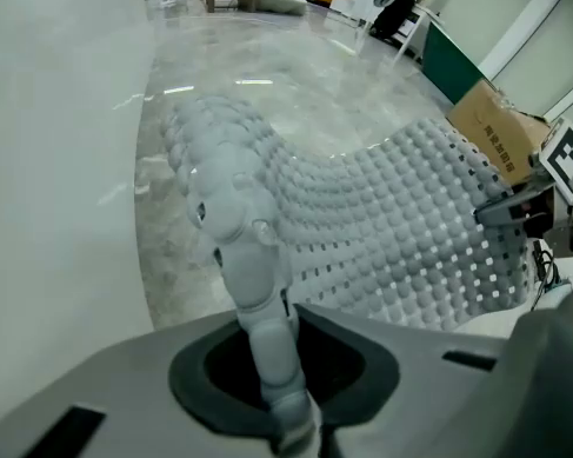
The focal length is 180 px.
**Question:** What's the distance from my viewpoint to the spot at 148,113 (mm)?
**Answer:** Maybe 417 mm.

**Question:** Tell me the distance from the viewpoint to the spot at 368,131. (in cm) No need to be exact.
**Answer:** Depth: 61 cm.

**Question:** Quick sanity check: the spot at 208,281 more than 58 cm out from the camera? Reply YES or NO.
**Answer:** NO

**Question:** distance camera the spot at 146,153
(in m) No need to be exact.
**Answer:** The depth is 0.38 m.

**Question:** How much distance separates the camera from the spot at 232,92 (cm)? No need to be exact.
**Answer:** That's 52 cm.

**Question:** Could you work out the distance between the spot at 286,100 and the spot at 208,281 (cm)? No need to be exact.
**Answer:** My estimate is 64 cm.

